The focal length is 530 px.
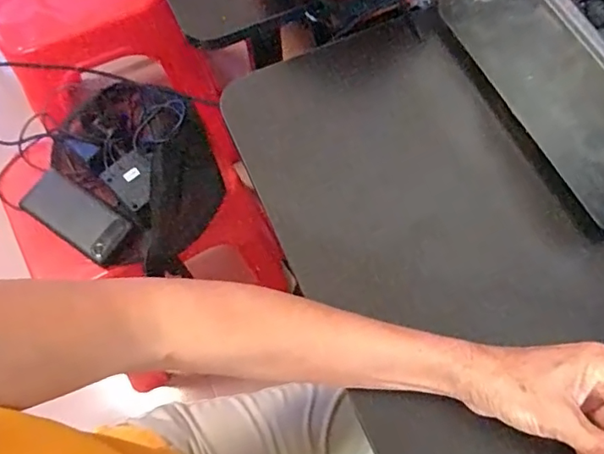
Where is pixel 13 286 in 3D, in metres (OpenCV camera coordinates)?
(-0.159, 0.033, 0.295)

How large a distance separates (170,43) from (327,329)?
0.752 metres

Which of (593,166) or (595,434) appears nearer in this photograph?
(595,434)

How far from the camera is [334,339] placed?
339mm

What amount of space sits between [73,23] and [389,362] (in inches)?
33.35

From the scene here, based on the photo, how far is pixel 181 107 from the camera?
2.347 ft

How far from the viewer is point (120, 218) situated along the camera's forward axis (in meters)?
0.724

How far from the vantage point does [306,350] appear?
34.0 centimetres

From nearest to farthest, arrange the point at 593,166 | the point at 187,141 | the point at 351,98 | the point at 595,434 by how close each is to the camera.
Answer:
the point at 595,434
the point at 593,166
the point at 351,98
the point at 187,141

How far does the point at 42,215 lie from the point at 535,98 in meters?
0.638

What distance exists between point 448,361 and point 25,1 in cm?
98.5

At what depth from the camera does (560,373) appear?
31.6cm

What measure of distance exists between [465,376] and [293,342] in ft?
0.356

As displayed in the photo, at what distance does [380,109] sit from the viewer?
0.528m

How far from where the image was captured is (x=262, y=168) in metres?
0.541

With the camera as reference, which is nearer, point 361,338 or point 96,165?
point 361,338

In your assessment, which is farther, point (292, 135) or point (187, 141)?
point (187, 141)

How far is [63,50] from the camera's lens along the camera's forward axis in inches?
36.63

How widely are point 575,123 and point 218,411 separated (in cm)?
43.2

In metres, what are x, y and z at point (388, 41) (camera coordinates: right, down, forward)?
(0.083, -0.178, 0.514)

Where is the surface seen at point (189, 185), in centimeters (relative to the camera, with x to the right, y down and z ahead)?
(-15.3, -5.7, 72.4)

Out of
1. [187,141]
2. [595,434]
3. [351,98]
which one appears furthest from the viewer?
[187,141]

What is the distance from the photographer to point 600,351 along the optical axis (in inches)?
12.42
